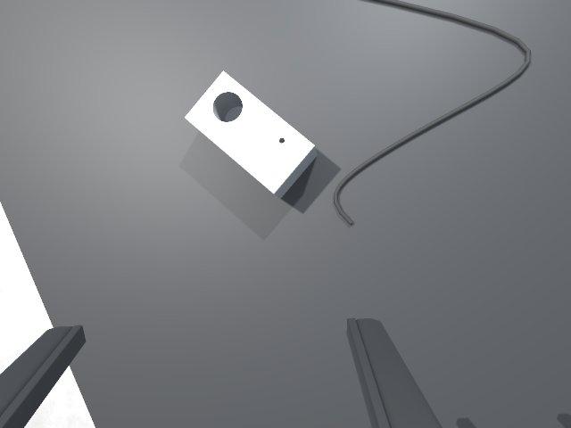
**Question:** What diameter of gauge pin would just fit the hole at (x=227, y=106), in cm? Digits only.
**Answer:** 2.8

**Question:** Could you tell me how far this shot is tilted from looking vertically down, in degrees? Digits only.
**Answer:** 8

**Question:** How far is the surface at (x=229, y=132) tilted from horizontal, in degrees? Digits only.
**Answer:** 0

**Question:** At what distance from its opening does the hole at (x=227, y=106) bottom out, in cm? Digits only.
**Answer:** 4.1

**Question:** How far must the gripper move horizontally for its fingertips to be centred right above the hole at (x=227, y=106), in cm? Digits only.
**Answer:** 15.8

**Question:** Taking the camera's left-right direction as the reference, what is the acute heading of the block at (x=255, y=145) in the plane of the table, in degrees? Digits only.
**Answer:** 41

